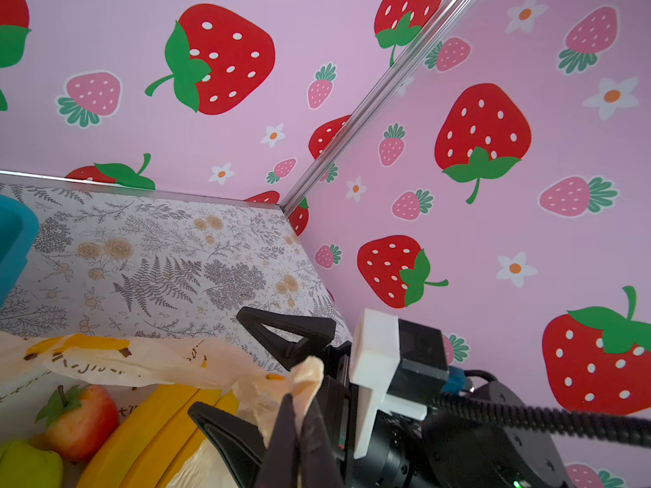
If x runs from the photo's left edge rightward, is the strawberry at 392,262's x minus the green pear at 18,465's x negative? no
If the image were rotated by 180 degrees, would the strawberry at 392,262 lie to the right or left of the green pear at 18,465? left
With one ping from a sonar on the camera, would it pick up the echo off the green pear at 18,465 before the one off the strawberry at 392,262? yes
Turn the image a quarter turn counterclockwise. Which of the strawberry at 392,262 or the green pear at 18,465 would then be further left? the strawberry
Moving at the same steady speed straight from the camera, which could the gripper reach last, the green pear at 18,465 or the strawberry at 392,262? the strawberry
